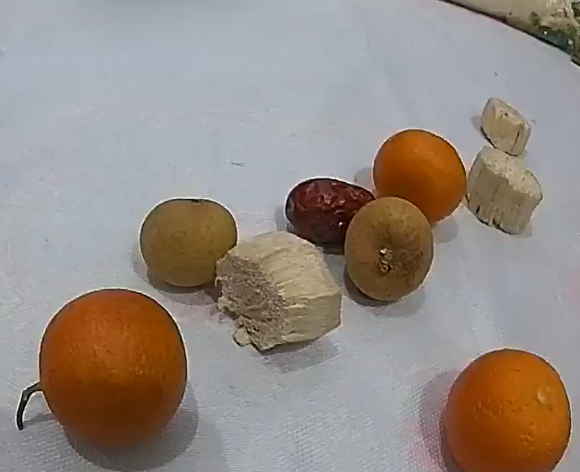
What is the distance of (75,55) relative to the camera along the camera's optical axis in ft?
0.775

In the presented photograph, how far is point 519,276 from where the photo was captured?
190 mm

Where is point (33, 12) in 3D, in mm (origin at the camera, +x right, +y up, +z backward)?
(-132, 133, -272)

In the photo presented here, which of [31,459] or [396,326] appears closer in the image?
[31,459]

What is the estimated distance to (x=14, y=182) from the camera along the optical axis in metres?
0.165

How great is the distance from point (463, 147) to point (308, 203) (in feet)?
0.381

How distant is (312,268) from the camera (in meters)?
0.129

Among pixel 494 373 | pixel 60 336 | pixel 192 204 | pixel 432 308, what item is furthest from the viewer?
pixel 432 308

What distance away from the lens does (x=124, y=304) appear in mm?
104

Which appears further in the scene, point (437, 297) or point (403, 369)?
point (437, 297)

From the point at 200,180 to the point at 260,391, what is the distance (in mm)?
80

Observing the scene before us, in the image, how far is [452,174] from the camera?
0.581 feet

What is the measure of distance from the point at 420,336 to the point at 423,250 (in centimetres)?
2.5

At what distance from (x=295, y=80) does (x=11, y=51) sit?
13.4cm

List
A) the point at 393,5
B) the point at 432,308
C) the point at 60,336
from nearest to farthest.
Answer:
the point at 60,336 < the point at 432,308 < the point at 393,5

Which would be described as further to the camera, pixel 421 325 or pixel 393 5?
pixel 393 5

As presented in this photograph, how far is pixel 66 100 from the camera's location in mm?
206

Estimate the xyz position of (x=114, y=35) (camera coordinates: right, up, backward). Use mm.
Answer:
(-80, 103, -257)

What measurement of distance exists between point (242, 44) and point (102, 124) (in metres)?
0.103

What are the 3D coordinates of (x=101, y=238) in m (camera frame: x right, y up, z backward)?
(-0.054, 0.000, -0.154)

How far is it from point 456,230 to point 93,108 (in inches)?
5.62

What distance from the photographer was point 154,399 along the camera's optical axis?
0.100 meters

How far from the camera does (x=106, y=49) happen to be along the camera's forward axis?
0.798ft
